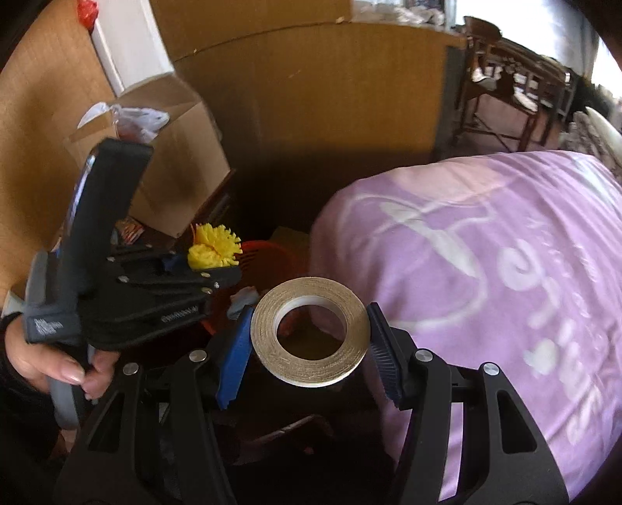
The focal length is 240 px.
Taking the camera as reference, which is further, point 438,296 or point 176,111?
point 176,111

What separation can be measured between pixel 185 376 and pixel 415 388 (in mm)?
74

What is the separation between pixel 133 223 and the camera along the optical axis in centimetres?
40.5

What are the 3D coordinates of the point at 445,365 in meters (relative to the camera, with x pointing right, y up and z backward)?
(0.045, -0.039, -0.065)

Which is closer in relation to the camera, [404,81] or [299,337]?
[404,81]

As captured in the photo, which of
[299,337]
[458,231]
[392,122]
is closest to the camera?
[458,231]

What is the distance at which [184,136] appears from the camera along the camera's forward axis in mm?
322

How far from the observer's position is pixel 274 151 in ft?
1.504

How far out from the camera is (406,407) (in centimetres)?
6.2

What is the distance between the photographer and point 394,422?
14.3cm

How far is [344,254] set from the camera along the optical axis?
236 mm

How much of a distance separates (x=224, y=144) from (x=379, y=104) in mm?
359

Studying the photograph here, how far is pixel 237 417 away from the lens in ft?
1.695

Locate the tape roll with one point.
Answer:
(311, 330)

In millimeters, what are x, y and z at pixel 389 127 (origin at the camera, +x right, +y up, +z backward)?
(116, 184, -314)

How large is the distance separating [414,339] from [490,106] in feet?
7.814

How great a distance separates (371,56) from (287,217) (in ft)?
1.525

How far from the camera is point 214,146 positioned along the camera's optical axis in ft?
1.294
